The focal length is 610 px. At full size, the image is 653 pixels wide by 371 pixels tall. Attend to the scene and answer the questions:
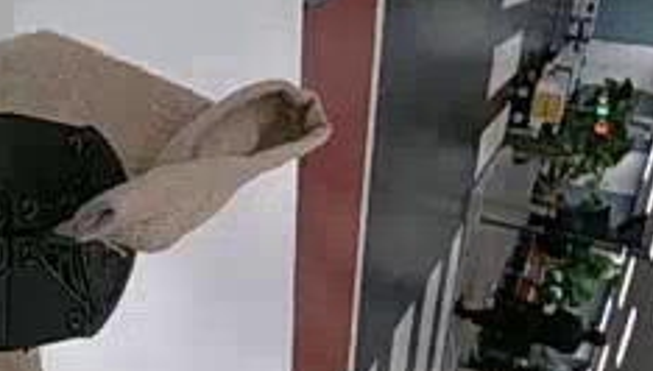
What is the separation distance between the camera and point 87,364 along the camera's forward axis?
409 mm

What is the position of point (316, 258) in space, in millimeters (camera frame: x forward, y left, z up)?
(3313, 52, -403)

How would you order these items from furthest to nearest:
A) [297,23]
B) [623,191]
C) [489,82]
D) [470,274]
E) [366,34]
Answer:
[623,191] → [470,274] → [489,82] → [366,34] → [297,23]

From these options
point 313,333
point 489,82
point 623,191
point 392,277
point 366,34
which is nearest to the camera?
point 366,34

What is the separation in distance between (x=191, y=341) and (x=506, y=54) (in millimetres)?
6813

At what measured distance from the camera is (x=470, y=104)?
5.516 metres

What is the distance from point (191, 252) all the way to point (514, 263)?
9401 mm

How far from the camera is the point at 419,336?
17.642 feet

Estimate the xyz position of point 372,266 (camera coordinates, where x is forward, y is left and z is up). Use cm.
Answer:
(373.3, -28.8, -50.8)

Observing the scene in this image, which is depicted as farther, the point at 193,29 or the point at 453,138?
the point at 453,138

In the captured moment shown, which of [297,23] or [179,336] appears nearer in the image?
[179,336]

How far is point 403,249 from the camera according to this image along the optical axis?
4291 mm

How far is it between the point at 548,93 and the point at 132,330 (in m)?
8.411

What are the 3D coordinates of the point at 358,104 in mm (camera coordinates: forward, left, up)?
(3092, -164, 403)

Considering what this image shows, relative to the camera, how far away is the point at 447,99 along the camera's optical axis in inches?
183.76

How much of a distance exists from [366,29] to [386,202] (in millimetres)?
1138

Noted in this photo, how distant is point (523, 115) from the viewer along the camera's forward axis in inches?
321.12

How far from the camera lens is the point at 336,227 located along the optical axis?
3.259 metres

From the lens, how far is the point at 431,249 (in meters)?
5.095

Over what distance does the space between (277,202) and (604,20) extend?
1185.2cm

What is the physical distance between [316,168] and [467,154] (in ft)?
9.873

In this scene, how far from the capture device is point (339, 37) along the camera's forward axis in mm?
2771

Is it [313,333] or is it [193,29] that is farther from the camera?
[313,333]
